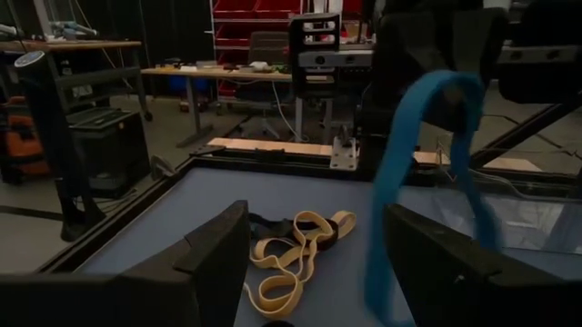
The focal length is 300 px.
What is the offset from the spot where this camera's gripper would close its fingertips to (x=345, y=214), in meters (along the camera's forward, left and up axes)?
(0.308, -0.064, -0.050)

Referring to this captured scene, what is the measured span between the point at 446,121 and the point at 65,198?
207.5 cm

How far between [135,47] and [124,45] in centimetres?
14.3

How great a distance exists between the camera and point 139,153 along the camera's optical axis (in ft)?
7.464

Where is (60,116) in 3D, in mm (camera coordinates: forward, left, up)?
(1505, 1202, 256)

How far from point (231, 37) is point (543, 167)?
356.9cm

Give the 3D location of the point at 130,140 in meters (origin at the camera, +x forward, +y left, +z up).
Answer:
(2.151, 1.194, 0.190)

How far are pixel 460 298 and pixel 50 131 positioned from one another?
192.1 centimetres

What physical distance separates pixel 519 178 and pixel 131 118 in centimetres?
230.5

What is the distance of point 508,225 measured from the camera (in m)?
0.425

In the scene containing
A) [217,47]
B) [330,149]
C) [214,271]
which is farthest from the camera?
[217,47]

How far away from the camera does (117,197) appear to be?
2.102m

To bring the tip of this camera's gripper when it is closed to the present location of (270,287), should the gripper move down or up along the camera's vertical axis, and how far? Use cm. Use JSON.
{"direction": "down", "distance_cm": 11.2}

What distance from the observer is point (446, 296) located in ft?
0.230

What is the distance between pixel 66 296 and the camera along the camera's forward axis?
3.5cm

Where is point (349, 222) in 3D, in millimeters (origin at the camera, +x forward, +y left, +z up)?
(421, -81, -80)

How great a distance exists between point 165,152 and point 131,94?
1690 mm

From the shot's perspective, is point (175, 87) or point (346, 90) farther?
point (175, 87)

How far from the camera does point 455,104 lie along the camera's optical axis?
136mm

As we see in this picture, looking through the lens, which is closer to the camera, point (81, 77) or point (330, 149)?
point (330, 149)

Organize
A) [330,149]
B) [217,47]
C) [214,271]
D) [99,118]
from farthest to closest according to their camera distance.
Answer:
1. [217,47]
2. [99,118]
3. [330,149]
4. [214,271]

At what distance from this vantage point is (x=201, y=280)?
0.201 ft

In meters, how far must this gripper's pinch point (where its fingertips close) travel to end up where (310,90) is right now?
0.135

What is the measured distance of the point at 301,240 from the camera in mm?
377

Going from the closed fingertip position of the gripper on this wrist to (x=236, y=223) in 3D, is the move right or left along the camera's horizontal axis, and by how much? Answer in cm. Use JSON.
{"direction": "left", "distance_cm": 2.6}

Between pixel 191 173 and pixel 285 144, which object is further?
pixel 285 144

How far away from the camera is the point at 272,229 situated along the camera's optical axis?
39.7 centimetres
